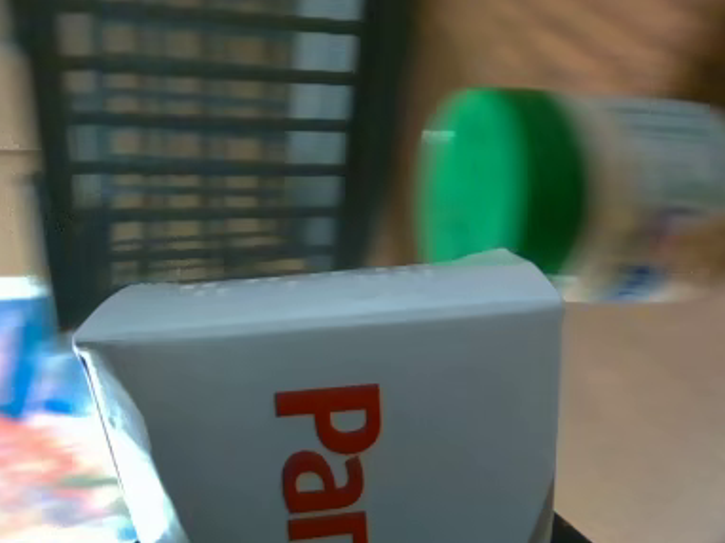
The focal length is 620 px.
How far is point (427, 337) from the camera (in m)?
0.066
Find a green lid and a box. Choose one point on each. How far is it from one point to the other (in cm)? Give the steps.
Green lid: at (503, 164), depth ≈ 16.6 cm
Box: at (327, 403), depth ≈ 6.7 cm
Difference across the image ≈ 7.0 cm
Depth difference = 16.6 − 6.7 = 9.9 cm
Distance = √(difference across the image² + depth difference²) = √(7.0² + 9.9²) = 12.1 cm
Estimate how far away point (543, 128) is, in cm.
16.5
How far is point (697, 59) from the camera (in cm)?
20.3
